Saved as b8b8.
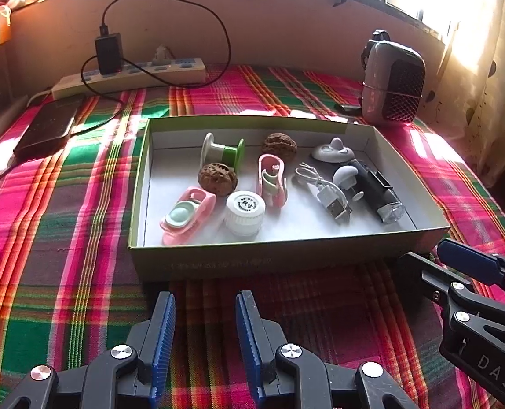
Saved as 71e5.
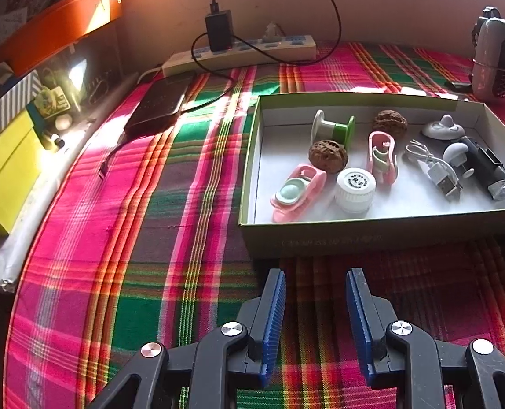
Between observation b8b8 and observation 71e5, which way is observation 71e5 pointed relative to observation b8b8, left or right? left
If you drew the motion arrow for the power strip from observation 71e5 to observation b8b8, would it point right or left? left
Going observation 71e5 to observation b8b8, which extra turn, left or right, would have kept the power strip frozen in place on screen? left
